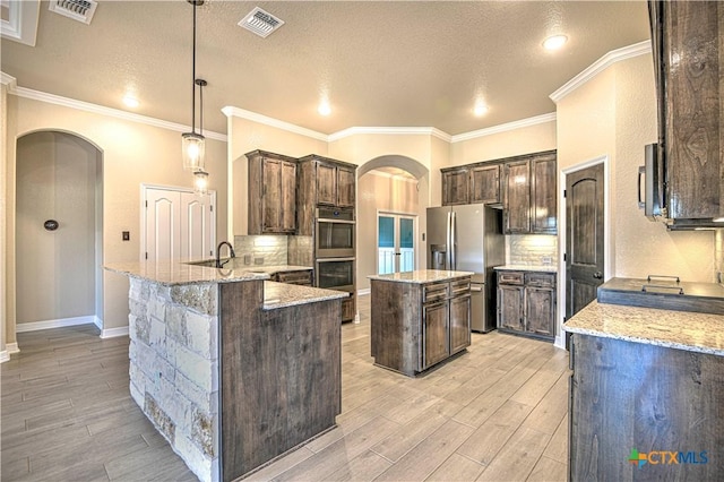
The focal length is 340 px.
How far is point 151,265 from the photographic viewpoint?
8.57ft

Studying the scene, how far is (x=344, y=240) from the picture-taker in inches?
210

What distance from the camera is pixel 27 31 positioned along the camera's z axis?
2.93m

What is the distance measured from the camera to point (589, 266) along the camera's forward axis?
12.0ft

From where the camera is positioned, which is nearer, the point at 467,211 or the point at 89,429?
the point at 89,429

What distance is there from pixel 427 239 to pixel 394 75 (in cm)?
260

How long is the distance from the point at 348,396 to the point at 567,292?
2.94m

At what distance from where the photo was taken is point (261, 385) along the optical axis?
1.98 m

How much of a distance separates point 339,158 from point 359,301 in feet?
10.3

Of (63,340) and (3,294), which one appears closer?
(3,294)

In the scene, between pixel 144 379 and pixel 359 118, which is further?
pixel 359 118

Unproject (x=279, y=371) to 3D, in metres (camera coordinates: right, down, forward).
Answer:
(-0.50, 0.79, 2.06)

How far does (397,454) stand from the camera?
2109 millimetres

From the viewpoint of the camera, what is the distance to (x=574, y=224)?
3979 millimetres

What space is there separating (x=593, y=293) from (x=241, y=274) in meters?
3.57

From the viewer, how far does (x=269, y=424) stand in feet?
6.63

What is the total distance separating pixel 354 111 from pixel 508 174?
2.45 metres

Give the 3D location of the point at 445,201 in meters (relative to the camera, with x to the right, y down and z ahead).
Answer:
(1.41, -0.66, 5.79)

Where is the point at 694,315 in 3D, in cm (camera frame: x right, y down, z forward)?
(182, 41, 187)

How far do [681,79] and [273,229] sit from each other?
4450 mm

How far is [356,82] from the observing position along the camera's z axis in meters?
3.89

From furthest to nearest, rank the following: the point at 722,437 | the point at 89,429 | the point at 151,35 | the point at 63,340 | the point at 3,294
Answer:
the point at 63,340 > the point at 3,294 > the point at 151,35 > the point at 89,429 > the point at 722,437

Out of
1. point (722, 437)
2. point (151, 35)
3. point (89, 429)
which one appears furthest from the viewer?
point (151, 35)
